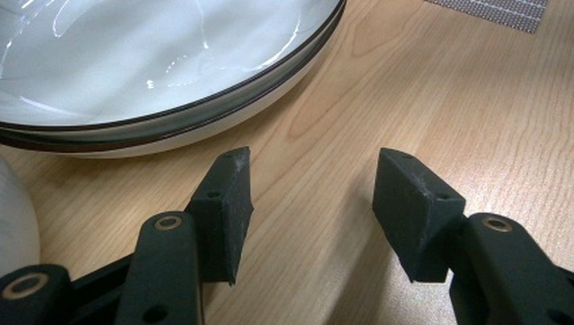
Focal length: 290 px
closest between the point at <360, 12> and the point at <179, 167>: The point at <179, 167>
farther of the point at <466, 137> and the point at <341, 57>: The point at <341, 57>
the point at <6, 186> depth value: 7 centimeters
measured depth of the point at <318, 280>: 10 centimeters
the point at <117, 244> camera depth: 11 centimeters
